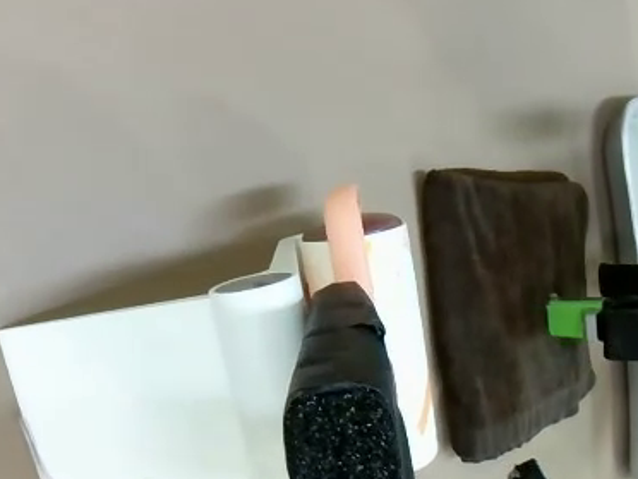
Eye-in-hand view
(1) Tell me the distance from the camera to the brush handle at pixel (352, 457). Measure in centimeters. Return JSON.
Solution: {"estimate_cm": 10.4}
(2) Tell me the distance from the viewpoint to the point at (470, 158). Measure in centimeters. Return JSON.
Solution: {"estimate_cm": 35.2}
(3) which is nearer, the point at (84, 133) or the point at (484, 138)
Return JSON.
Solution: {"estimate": "point at (84, 133)"}
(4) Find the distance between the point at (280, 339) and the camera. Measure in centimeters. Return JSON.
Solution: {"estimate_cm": 16.2}
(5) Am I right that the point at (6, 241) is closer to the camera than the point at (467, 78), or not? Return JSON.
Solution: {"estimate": true}
